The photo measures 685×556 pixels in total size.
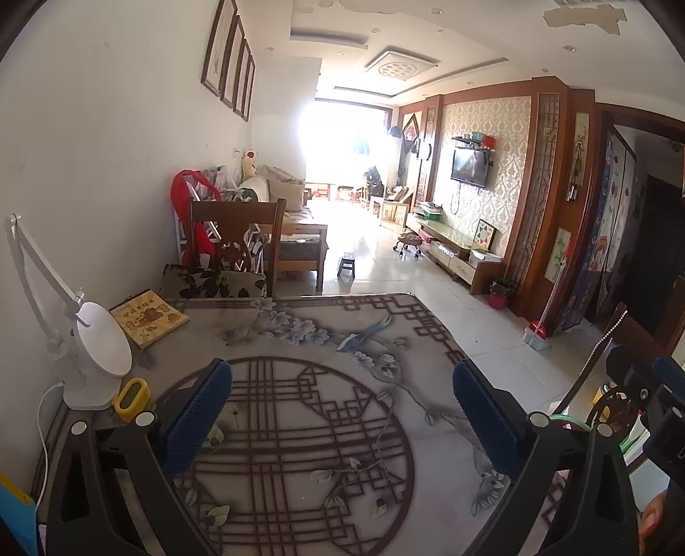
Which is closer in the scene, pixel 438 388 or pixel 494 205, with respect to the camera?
pixel 438 388

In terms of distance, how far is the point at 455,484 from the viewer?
0.969ft

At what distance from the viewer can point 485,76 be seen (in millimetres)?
2167

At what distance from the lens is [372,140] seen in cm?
494.4

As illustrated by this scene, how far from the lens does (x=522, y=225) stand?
7.280 ft

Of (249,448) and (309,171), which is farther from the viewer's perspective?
(309,171)

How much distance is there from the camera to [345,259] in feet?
8.918

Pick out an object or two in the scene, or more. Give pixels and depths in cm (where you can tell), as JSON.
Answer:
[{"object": "floral cushion", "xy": [209, 282], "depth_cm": 82.1}, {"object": "patterned tablecloth", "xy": [325, 432], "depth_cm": 38.4}, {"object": "yellow picture book", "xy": [149, 318], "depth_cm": 56.4}, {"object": "white desk lamp", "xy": [98, 356]}, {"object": "wooden chair", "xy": [236, 245], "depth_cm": 103.8}]

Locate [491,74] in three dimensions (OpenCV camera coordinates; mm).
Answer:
(1635, -2258, 2049)

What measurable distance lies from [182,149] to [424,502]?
1.474 m

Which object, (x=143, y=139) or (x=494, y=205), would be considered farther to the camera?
(x=494, y=205)

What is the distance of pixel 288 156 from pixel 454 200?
2.329 m

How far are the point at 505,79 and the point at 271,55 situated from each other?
268.2 centimetres

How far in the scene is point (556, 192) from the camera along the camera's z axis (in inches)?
68.45

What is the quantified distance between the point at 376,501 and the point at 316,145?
17.324ft

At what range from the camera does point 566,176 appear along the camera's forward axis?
1.648 m

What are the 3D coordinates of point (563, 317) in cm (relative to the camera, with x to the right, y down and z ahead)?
(206.2, 35.0, 192.1)

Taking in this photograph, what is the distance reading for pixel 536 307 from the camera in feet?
6.864
